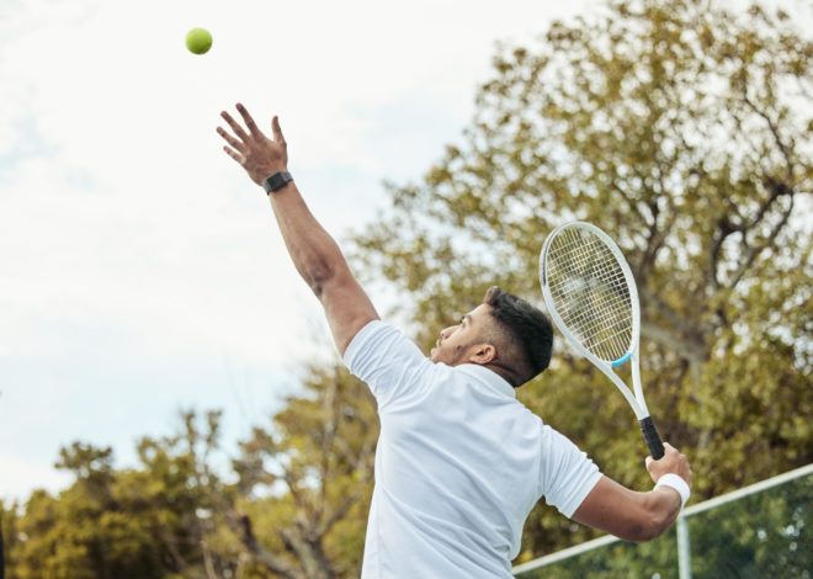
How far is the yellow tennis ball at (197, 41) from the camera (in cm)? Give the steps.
Endpoints: (184, 41), (213, 41)
Real span: about 11.5 cm
Span in the image = 213 - 184 = 29 px
Focal length: about 1240 px
Depth = focal length * real span / span in the image = 1240 * 11.5 / 29 = 491.7 cm
